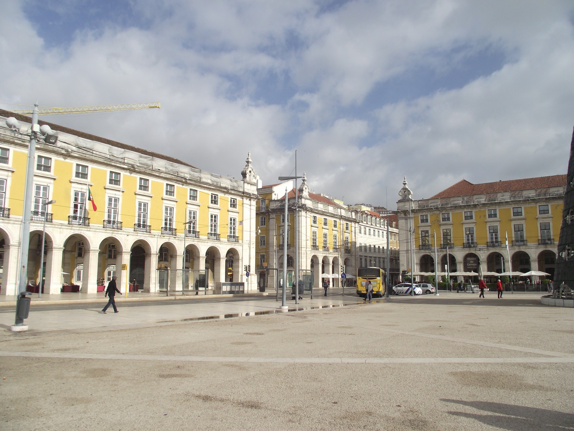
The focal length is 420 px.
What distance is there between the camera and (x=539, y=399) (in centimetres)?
590

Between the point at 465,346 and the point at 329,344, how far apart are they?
332 centimetres

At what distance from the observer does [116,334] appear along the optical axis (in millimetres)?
12586

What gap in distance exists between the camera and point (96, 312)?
2042 centimetres

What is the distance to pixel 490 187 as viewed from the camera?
66.2 m

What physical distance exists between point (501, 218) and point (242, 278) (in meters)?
38.4

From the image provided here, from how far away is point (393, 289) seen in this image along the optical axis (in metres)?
47.0

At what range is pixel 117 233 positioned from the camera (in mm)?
39438

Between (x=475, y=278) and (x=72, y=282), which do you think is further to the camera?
(x=475, y=278)

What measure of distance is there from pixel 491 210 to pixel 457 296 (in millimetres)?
27348

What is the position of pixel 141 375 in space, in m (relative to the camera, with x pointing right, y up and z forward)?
(-2.53, -2.79, 7.36)

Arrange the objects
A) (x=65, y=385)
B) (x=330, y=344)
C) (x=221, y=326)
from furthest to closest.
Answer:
(x=221, y=326) → (x=330, y=344) → (x=65, y=385)

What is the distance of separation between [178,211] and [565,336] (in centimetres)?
3943

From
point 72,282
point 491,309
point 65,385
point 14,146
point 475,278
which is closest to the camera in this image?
point 65,385

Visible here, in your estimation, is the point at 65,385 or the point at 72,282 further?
the point at 72,282

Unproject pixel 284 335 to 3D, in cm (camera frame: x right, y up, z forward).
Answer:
(-7, -355, 1250)

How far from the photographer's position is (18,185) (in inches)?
1305

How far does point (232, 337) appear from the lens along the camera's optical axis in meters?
12.1

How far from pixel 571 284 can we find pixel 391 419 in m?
23.5

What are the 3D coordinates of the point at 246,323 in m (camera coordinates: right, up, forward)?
(-1.52, -4.03, 15.71)

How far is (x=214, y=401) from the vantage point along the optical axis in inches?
232

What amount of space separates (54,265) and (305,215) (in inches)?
1575

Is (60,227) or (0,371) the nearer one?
(0,371)
